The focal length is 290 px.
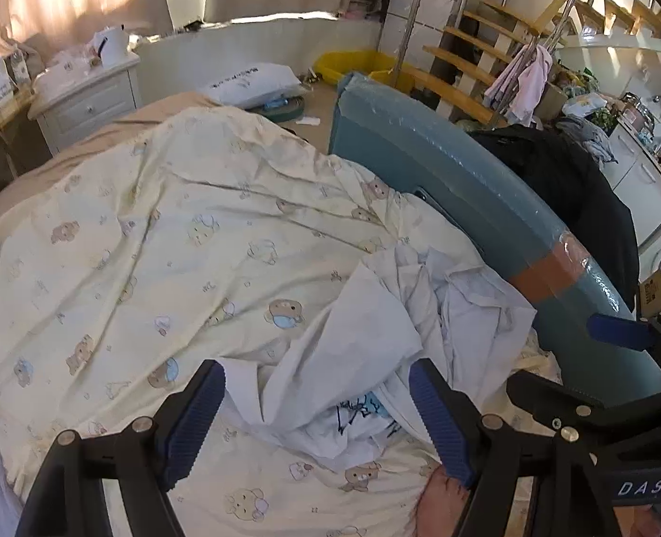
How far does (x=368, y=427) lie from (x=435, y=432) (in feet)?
1.018

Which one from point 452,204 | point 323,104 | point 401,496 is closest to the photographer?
point 401,496

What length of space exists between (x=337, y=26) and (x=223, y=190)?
1999mm

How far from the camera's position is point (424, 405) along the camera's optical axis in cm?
10.1

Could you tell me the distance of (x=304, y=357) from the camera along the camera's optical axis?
376 mm

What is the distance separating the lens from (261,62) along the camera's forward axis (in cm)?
150.2

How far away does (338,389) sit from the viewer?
35.9 cm

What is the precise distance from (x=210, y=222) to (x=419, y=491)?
565mm

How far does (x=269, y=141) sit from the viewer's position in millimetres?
561

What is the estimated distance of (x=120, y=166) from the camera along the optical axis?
50.6cm

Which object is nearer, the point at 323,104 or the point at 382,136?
the point at 382,136

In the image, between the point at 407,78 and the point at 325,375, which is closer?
the point at 325,375

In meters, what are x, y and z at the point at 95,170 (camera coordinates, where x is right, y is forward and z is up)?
(-0.539, 0.488, 0.236)

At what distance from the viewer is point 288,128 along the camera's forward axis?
1.441 metres

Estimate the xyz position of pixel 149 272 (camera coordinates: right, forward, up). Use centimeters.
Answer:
(-29.7, 41.7, -0.5)

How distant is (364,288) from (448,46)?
213.2 centimetres

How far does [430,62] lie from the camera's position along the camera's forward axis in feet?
5.620

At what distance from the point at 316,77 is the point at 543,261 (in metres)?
2.089

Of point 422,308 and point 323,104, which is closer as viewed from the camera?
point 422,308

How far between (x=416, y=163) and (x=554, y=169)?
258 millimetres

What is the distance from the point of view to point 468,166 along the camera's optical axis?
37.8cm

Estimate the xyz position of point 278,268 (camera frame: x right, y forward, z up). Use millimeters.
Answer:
(-83, 462, 0)

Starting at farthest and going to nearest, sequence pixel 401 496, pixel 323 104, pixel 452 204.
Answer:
1. pixel 323 104
2. pixel 452 204
3. pixel 401 496
